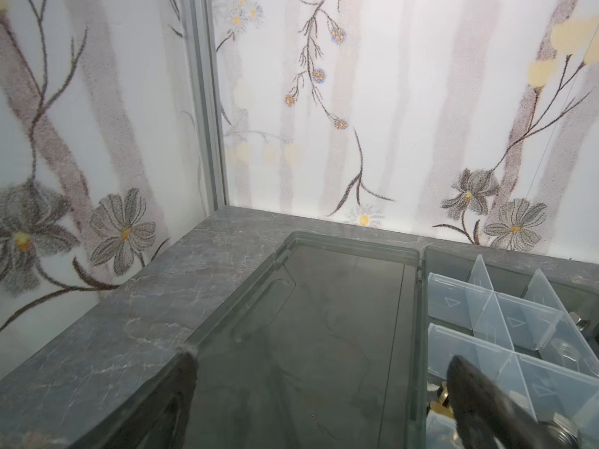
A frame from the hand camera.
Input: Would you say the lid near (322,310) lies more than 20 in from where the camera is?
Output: no
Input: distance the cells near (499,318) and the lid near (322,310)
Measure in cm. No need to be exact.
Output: Somewhere around 17 cm.
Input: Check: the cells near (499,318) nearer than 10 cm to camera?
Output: no
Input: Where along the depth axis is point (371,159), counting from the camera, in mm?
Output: Maybe 455 mm.
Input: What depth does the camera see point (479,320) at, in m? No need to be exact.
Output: Somewhere near 0.25 m.
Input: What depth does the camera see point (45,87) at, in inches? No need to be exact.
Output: The camera is 10 in from point (45,87).
